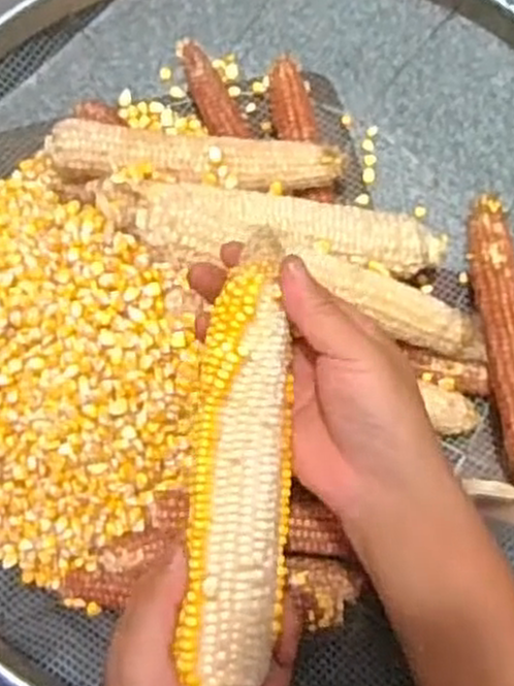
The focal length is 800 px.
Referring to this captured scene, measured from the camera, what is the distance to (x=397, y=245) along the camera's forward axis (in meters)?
0.526

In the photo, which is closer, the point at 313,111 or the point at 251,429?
the point at 251,429

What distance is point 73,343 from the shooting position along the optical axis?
0.495 metres

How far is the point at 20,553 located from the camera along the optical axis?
0.501 meters

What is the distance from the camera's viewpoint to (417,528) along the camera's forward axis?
0.382 meters

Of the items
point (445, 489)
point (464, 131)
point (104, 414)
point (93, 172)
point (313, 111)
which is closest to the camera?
point (445, 489)

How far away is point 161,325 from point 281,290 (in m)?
0.126

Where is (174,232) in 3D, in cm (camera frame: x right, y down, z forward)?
(-5.1, -6.8, 49.0)

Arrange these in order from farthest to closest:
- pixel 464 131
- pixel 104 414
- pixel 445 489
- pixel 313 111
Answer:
pixel 464 131, pixel 313 111, pixel 104 414, pixel 445 489

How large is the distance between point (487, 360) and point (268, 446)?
0.203 metres

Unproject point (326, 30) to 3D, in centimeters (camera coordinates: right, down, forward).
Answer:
(8.8, -40.2, 104.3)

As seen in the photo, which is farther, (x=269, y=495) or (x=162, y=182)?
(x=162, y=182)

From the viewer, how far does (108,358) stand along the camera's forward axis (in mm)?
487

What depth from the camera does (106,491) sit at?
0.493m

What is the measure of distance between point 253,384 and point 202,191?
185 millimetres

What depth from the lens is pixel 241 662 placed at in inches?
15.13

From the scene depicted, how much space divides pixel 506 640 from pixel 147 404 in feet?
0.780

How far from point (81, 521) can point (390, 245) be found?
0.267 metres

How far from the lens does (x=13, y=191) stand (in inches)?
22.25

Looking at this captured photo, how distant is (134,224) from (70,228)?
0.044m

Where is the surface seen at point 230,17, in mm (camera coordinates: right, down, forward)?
(-35, -424, 1048)

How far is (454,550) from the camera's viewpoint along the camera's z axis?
37.9cm

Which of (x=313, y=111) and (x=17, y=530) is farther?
(x=313, y=111)
